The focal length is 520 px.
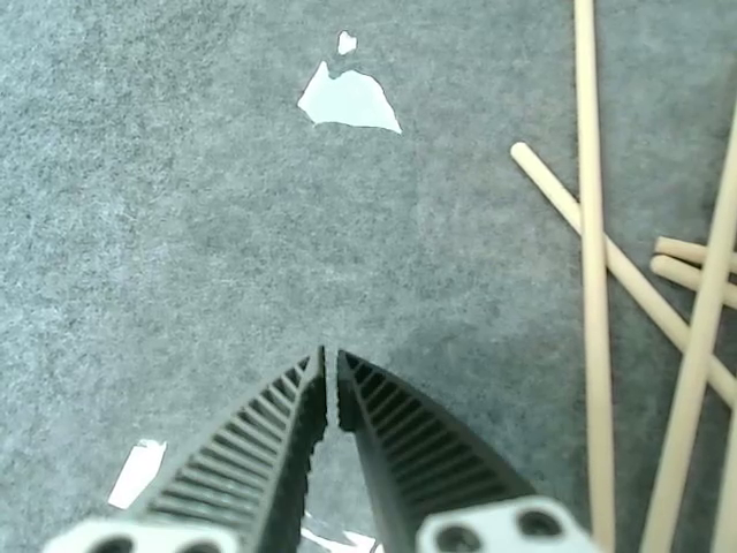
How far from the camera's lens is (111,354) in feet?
0.524

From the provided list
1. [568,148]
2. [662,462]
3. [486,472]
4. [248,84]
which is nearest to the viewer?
[486,472]

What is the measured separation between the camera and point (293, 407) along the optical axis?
4.17 inches

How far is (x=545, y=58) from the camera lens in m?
0.152

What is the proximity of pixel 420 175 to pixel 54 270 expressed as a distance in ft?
0.399

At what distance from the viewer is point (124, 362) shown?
0.158 metres

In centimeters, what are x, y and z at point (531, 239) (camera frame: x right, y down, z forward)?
(4.6, -1.1, 14.3)

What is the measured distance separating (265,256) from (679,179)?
0.117 metres

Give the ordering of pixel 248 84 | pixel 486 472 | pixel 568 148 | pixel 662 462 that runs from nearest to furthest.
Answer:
pixel 486 472, pixel 662 462, pixel 568 148, pixel 248 84

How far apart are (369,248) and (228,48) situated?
0.278 feet

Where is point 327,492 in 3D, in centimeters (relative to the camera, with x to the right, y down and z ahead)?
(-1.0, 5.8, 14.1)

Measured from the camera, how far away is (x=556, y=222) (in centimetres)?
14.3

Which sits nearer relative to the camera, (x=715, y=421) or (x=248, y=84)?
(x=715, y=421)

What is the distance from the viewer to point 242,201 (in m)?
0.162

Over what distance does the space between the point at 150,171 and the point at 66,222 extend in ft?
0.109

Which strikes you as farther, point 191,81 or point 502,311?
point 191,81

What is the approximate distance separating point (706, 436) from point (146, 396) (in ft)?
0.495

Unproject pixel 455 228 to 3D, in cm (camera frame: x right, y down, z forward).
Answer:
(2.5, -1.4, 14.8)

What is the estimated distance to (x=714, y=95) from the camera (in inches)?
5.57

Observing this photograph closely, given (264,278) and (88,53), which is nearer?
(264,278)

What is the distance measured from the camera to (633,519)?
0.416 ft

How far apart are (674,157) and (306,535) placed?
0.463ft

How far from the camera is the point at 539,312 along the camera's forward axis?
13.9 centimetres
